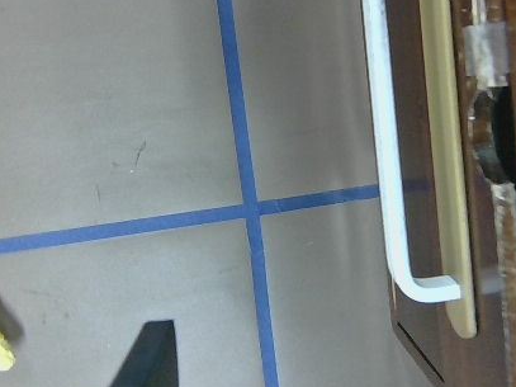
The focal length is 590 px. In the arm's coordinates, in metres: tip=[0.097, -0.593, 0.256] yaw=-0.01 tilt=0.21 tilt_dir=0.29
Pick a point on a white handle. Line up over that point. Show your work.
White handle: pixel (439, 288)
Where the gripper would land: (254, 182)
Offset right in the image ~ 0.069 m
Offset up in the image ~ -0.028 m
Image right, in the arm's axes = (cos(yaw), sin(yaw)) = (cos(-0.01), sin(-0.01)) = (1.000, -0.010)
Image up, in the arm's axes = (-sin(yaw), cos(yaw)) = (0.010, 1.000)
Move = offset right * image right + offset up * image up = 0.069 * (1.000, -0.010) + (-0.028) * (0.010, 1.000) = (0.069, -0.029) m
Goal = tip + move = (0.097, -0.593) + (0.069, -0.029) = (0.166, -0.622) m
Length of the move = sqrt(0.069**2 + (-0.029)**2) = 0.075 m
Lined up already (within 0.02 m)? 0.075 >= 0.02, so no
